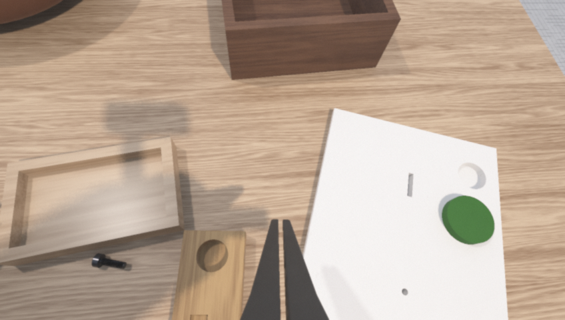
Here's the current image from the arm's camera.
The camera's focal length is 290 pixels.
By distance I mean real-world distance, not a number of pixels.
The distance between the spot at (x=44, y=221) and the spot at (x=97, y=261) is 5 cm.
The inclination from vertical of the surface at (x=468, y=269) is 90 degrees.
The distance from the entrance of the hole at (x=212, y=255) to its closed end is 1 cm.
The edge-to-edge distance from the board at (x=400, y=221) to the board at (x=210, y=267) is 3 cm.
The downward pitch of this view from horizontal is 66 degrees.
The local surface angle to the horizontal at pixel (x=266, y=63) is 90 degrees.
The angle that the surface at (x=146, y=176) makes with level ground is 0 degrees.
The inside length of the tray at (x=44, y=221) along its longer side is 10 cm.
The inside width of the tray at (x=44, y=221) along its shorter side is 6 cm.
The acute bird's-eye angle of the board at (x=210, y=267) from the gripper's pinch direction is 89 degrees.
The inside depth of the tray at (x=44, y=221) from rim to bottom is 1 cm.
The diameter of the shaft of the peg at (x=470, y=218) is 4 cm.
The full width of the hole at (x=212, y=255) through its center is 2 cm.
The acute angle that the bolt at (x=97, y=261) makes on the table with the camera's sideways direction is 10 degrees.
